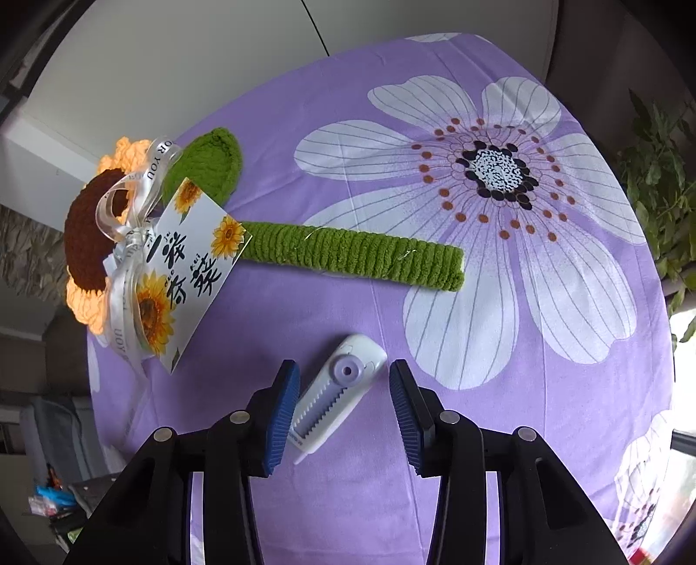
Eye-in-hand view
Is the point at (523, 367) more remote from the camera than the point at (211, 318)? no
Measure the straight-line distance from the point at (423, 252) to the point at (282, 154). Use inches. 5.4
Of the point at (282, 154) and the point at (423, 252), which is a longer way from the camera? point at (282, 154)
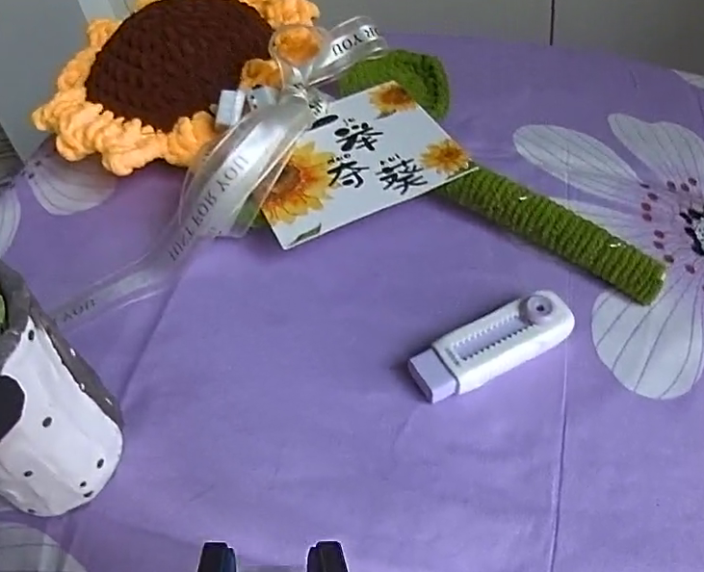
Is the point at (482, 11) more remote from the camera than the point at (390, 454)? yes
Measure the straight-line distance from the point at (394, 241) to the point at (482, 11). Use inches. 18.1
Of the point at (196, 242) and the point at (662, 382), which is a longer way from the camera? point at (196, 242)
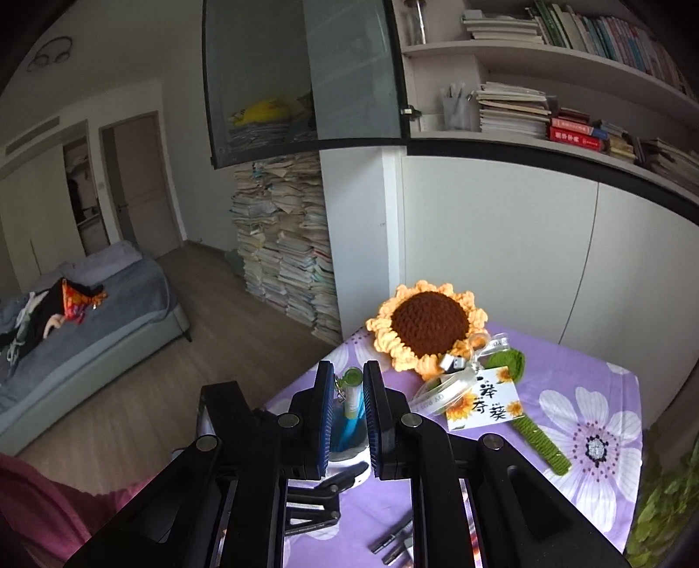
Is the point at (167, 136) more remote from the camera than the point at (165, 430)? yes
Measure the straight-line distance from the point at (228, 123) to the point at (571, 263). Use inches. 29.9
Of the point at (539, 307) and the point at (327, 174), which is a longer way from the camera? point at (327, 174)
